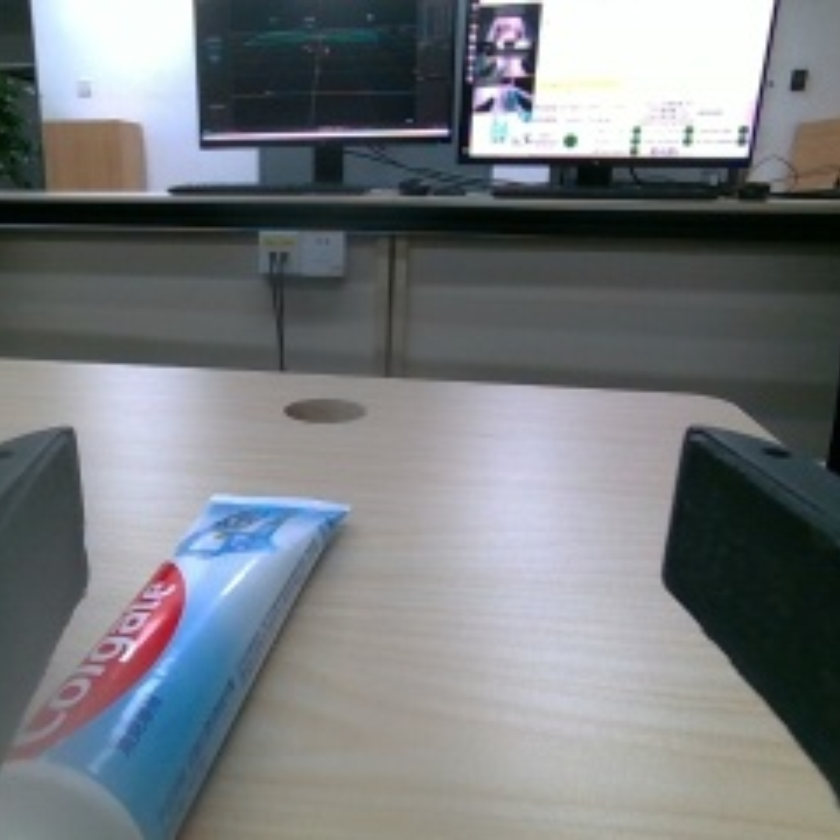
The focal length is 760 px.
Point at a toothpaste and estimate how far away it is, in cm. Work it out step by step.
Pixel: (183, 631)
Edges: (99, 641), (235, 713)
Apparent size = √((235 - 99)² + (713 - 641)²) = 154 px
Real size ≈ 3.6 cm
Distance = focal length × real size / apparent size = 760 × 3.6 / 154 = 17.8 cm
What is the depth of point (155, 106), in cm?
302.8
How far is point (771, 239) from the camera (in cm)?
104.6
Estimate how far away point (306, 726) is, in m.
0.198
